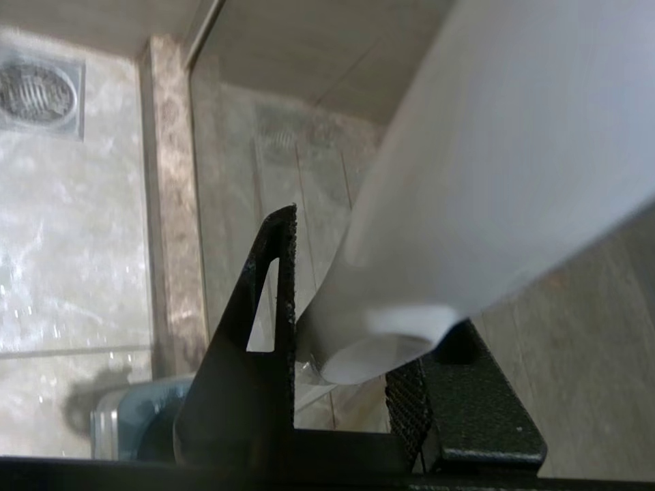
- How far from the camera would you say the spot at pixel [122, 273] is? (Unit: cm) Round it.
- 46 centimeters.
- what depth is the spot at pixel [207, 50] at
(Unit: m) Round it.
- 0.49 meters.
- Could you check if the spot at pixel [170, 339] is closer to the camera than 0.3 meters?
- No.
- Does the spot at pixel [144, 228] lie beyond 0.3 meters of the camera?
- Yes.
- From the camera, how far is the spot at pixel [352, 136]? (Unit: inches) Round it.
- 28 inches.
